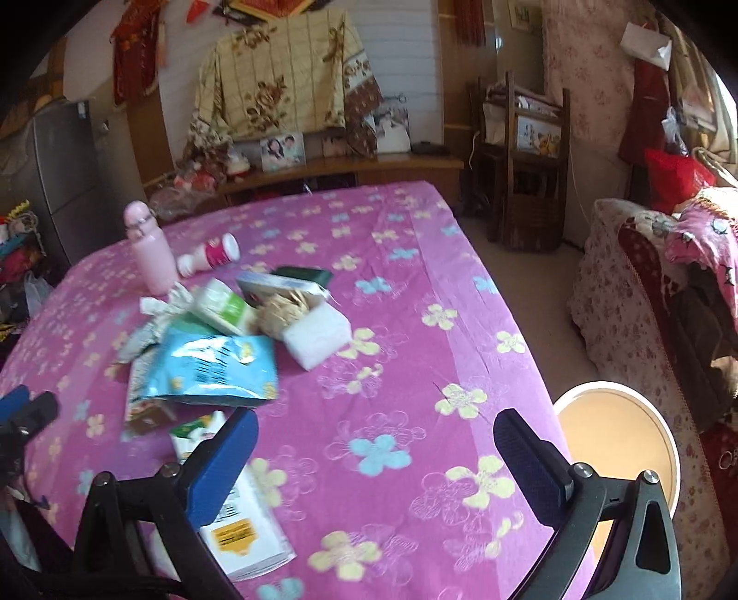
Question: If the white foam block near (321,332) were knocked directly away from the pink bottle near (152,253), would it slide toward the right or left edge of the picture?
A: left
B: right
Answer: B: right

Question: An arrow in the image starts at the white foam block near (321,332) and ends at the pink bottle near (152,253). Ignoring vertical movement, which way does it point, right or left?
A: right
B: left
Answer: B: left

